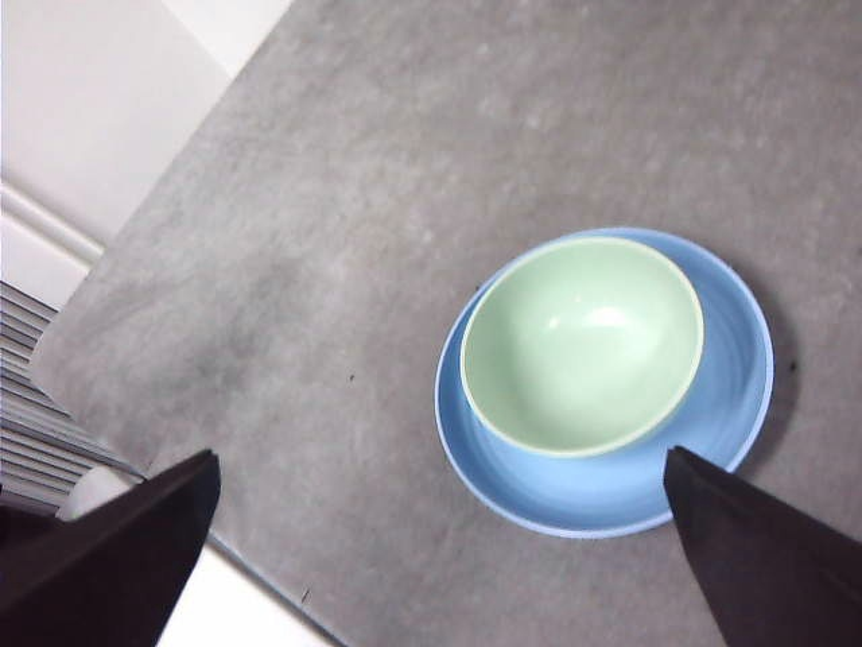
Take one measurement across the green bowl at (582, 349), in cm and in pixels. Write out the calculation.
Real span ≈ 13.4 cm
Edges: (462, 347), (702, 347)
Span in the image = 702 - 462 = 240 px
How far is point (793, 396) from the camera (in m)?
0.327
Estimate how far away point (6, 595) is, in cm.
7.3
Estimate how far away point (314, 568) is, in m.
0.409
